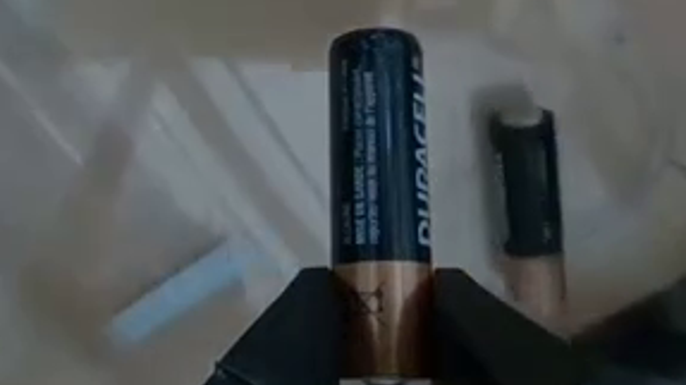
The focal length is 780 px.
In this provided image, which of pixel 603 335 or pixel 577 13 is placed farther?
pixel 603 335

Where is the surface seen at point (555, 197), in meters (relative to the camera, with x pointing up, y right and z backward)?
(-0.001, 0.051, -0.189)

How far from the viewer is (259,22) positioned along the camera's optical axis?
167 millimetres

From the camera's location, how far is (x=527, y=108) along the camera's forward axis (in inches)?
7.17

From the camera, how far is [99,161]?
6.97 inches

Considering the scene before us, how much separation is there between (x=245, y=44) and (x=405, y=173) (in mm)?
81

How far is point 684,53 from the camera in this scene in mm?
181

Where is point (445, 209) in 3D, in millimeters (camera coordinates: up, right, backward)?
(-4, 25, -192)

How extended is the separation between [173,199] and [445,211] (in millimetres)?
66

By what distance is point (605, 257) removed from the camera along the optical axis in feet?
0.671

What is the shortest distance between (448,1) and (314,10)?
2.9 centimetres

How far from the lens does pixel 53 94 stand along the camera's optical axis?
16.9 centimetres

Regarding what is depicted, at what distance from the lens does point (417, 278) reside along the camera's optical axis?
0.319 ft

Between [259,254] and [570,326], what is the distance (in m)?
0.087

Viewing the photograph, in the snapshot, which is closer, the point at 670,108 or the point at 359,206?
the point at 359,206

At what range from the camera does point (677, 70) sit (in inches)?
7.21

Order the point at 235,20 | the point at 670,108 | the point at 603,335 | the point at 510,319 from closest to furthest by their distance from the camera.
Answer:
1. the point at 510,319
2. the point at 235,20
3. the point at 670,108
4. the point at 603,335

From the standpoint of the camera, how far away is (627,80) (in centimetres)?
18.2

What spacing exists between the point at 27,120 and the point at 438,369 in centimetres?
11.7

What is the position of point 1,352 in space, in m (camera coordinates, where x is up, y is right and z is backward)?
(-0.041, -0.088, -0.198)

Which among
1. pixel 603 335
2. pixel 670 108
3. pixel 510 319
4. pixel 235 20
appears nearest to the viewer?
pixel 510 319

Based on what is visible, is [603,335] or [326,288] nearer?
[326,288]

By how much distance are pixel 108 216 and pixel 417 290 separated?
108 millimetres
